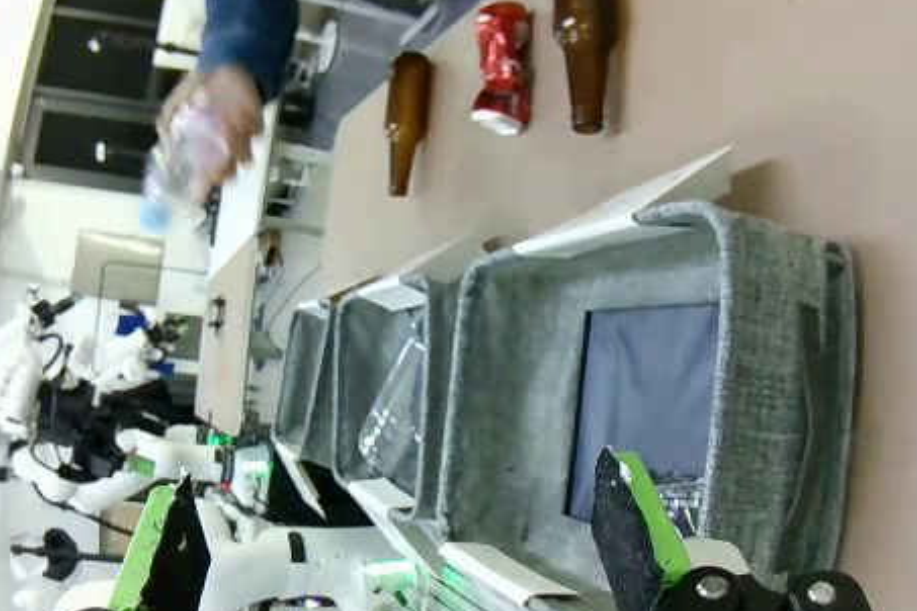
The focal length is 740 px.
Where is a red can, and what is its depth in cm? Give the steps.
Location: (498, 63)
Opposite edges: (480, 68), (531, 68)
Apparent size = 531 − 480 = 51 px
Actual size ≈ 5.0 cm
Depth = focal length × actual size ÷ apparent size = 740 × 5.0 ÷ 51 = 72.5 cm
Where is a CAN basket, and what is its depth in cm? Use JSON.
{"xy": [760, 340], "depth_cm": 29.7}
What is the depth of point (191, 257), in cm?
518.0
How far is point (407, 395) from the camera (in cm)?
82.3
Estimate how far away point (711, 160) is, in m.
0.376
